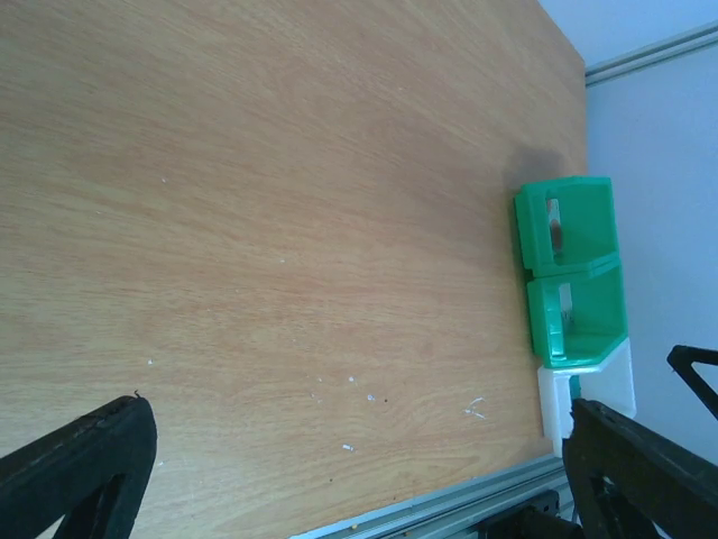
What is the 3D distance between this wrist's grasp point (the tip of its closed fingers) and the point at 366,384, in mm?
293

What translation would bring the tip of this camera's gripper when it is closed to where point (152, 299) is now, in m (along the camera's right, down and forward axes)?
(-0.122, -0.014, 0.166)

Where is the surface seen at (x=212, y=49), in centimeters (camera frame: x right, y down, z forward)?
(-9.8, -14.8, 29.8)

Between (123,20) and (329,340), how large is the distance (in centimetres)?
25.5

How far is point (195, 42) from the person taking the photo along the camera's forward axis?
290 mm

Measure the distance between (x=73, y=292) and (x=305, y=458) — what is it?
0.20 meters

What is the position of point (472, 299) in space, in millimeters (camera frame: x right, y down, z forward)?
(135, 38, 505)

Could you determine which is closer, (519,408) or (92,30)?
(92,30)

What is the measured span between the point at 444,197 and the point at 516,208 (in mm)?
159

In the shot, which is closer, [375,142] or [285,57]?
[285,57]

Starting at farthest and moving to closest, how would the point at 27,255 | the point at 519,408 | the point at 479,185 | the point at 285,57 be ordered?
1. the point at 519,408
2. the point at 479,185
3. the point at 285,57
4. the point at 27,255

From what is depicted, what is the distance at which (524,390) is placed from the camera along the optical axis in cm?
58.2

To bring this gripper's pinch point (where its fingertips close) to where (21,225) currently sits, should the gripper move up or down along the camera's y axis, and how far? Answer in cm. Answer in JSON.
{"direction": "up", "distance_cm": 5.5}

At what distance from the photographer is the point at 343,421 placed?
0.36 meters

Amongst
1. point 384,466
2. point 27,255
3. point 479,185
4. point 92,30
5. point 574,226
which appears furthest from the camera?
point 574,226

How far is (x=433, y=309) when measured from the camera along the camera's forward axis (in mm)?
453

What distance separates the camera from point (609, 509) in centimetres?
8.0

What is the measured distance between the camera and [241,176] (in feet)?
1.01

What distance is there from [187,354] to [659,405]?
0.77 meters

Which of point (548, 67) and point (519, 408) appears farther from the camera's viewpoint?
point (548, 67)

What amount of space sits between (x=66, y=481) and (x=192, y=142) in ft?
0.83

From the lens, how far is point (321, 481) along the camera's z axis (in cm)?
34.0

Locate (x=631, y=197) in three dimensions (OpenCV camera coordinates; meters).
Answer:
(0.498, -0.125, 0.786)

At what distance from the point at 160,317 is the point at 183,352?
26 mm

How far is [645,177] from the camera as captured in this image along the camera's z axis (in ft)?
2.54

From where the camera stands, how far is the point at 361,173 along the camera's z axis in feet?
1.28

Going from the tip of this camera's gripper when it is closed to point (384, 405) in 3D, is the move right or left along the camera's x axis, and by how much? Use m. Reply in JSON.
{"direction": "right", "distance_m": 0.025}
